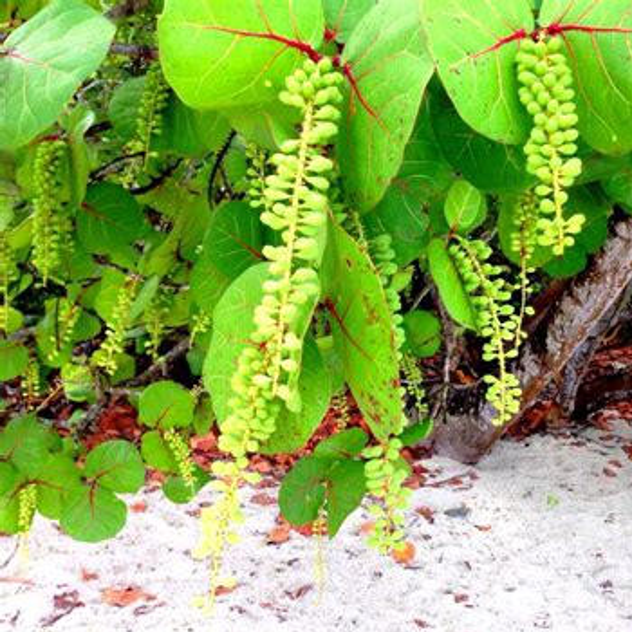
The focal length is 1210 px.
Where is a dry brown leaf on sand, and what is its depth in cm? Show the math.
Pixel: (125, 596)
Endpoints: (102, 596), (154, 596)
Apparent size = 154 - 102 = 52 px
True size ~ 8.0 cm
Distance = focal length * true size / apparent size = 1210 * 8.0 / 52 = 186.2 cm
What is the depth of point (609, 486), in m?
2.296
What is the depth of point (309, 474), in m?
1.220
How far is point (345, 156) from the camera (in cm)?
82.3
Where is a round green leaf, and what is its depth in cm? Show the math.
Pixel: (363, 334)
Endpoints: (338, 226), (387, 436)
Apparent size = sqrt((387 - 338)**2 + (436 - 226)**2) = 216 px
True size ~ 14.8 cm
Distance = focal length * true size / apparent size = 1210 * 14.8 / 216 = 82.9 cm
